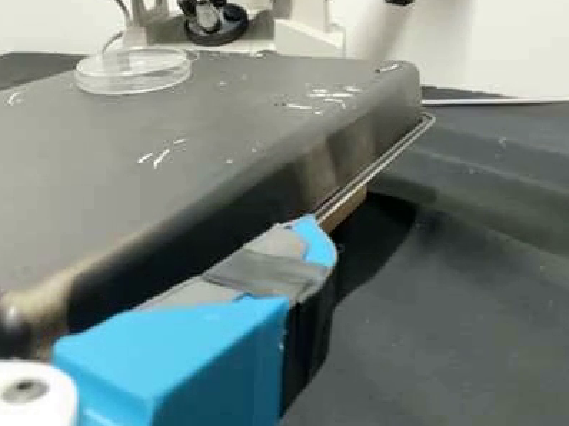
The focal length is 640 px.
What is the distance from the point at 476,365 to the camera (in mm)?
335

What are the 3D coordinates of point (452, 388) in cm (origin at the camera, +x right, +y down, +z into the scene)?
(7.8, 8.2, 32.1)

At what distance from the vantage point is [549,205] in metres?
0.478

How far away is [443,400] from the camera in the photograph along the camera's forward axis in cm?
31.4

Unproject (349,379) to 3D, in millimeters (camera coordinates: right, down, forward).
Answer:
(31, 81, 329)

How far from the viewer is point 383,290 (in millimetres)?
394

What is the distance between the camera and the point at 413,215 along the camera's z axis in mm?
475

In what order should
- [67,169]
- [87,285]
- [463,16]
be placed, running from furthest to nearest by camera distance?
1. [463,16]
2. [67,169]
3. [87,285]

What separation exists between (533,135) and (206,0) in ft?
1.175

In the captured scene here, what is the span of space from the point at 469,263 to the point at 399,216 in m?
0.072

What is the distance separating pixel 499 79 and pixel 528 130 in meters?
0.174

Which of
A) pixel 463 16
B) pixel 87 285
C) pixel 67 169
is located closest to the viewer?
pixel 87 285

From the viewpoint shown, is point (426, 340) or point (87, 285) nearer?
point (87, 285)

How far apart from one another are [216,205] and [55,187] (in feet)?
0.245

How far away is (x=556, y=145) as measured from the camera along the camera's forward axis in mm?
573

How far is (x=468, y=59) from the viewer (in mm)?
770

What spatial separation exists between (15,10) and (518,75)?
32.54 inches

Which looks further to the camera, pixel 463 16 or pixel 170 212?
pixel 463 16

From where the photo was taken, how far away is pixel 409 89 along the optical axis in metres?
0.441

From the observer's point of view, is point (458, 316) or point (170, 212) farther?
point (458, 316)

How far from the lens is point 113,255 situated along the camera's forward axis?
0.742 feet

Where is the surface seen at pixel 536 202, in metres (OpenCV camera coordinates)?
(0.178, -0.009, 0.483)

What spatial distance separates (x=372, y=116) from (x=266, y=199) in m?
0.123
